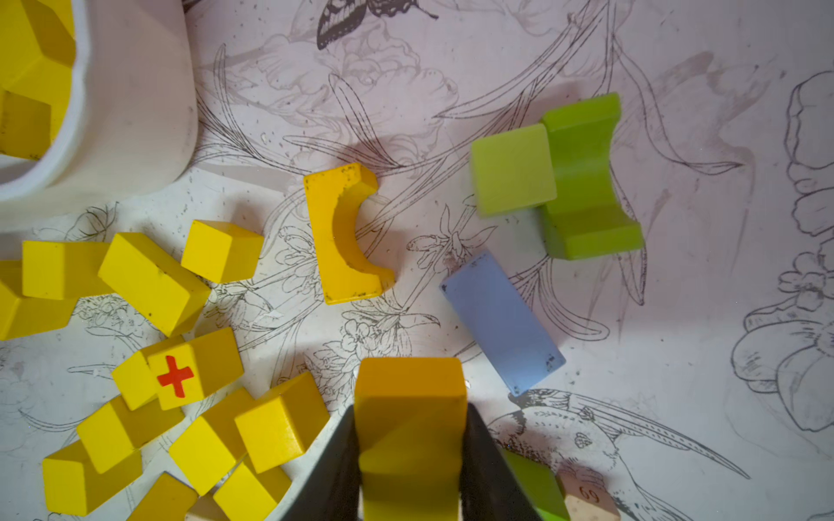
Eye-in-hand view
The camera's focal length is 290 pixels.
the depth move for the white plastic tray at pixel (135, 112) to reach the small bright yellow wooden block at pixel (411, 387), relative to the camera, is closer
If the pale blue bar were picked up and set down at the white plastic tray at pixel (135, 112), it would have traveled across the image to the left.
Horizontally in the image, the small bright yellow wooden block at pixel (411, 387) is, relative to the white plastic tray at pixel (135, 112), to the right.
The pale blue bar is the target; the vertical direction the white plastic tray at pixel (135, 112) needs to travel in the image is down.
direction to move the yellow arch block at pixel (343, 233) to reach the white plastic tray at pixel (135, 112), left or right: left
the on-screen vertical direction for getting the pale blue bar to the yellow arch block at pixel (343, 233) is up
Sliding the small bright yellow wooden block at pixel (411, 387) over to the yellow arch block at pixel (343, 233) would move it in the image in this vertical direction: up.
